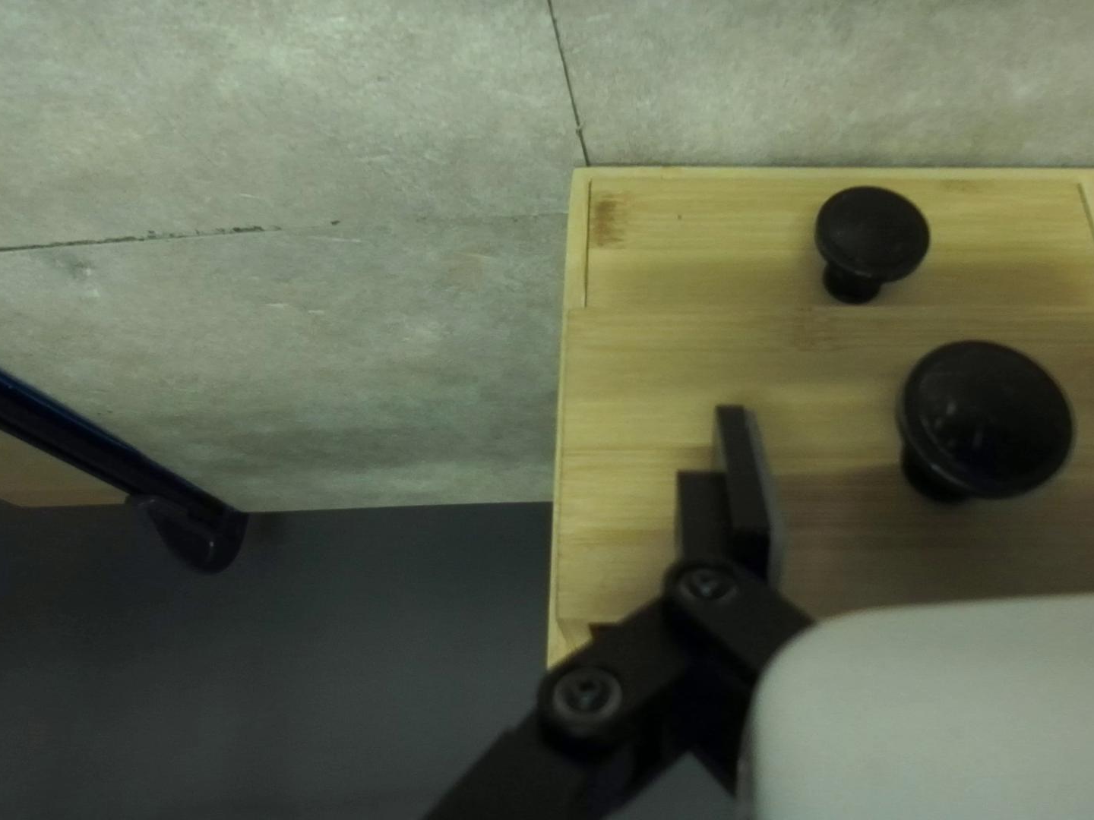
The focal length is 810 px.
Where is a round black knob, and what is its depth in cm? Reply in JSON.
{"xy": [871, 231], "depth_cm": 21.9}
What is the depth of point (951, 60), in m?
0.227
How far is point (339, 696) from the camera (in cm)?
56.3
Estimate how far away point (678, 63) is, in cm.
22.8
